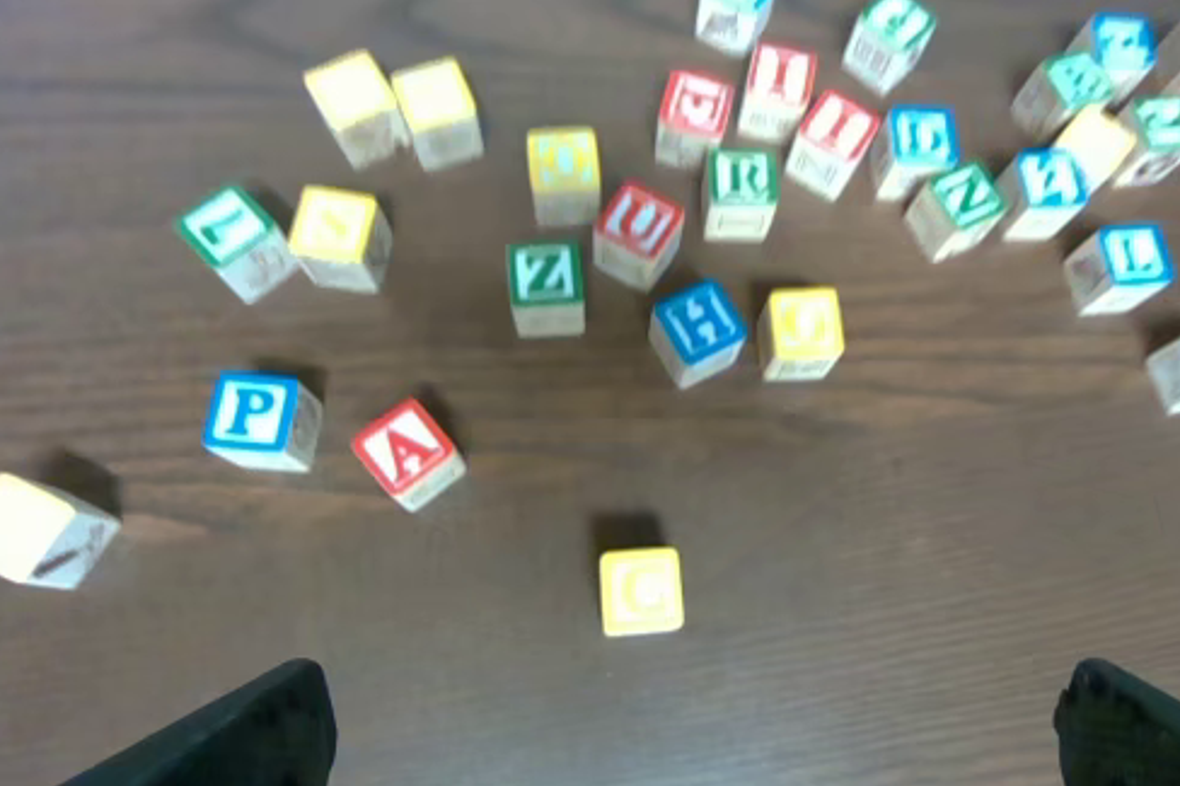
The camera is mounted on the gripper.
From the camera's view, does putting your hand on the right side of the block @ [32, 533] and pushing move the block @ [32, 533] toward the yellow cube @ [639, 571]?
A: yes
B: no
B

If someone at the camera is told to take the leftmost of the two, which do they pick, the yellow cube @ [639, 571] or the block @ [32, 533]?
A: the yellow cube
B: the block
B

